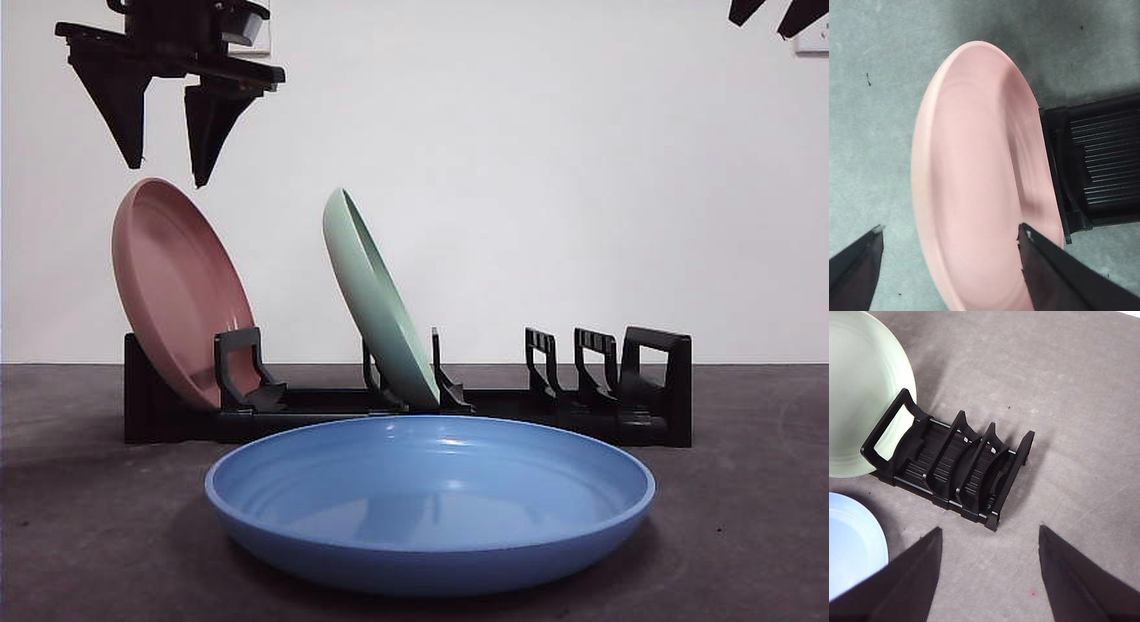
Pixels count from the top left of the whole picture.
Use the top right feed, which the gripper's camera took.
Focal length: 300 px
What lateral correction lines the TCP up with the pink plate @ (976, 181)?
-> right 1.8 cm
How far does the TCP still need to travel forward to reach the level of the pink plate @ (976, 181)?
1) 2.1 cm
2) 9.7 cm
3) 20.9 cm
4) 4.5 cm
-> 2)
